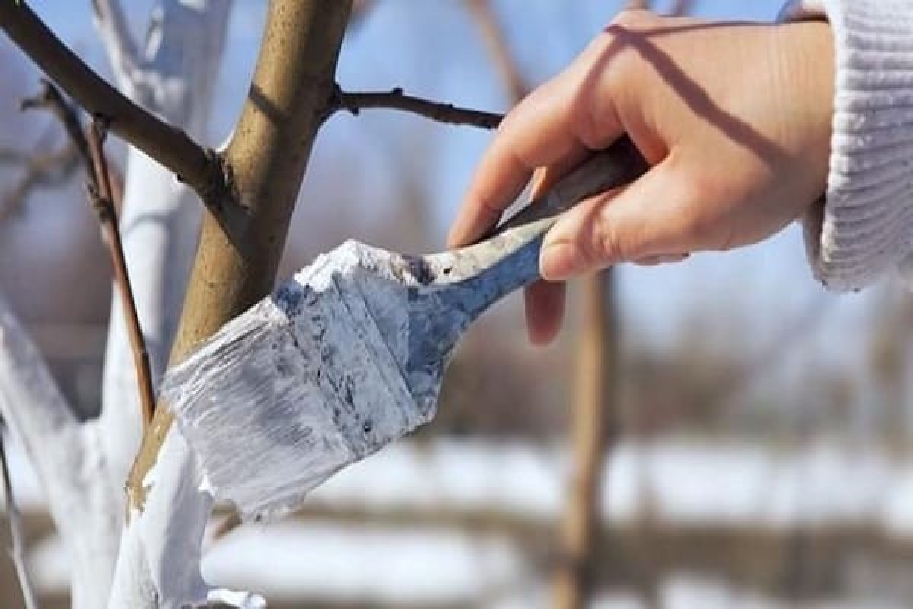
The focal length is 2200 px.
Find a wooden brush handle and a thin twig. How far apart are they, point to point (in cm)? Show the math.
Wooden brush handle: pixel (524, 235), depth ≈ 71.5 cm
Thin twig: pixel (119, 262), depth ≈ 79.9 cm
Gap in the image plane ≈ 14.5 cm
Depth gap = 79.9 - 71.5 = 8.4 cm
Total distance = √(gap in the image plane² + depth gap²) = √(14.5² + 8.4²) = 16.8 cm
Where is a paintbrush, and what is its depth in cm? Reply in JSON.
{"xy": [353, 352], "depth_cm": 69.0}
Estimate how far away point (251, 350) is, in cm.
68.6
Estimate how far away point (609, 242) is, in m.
0.716
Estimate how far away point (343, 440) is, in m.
0.695
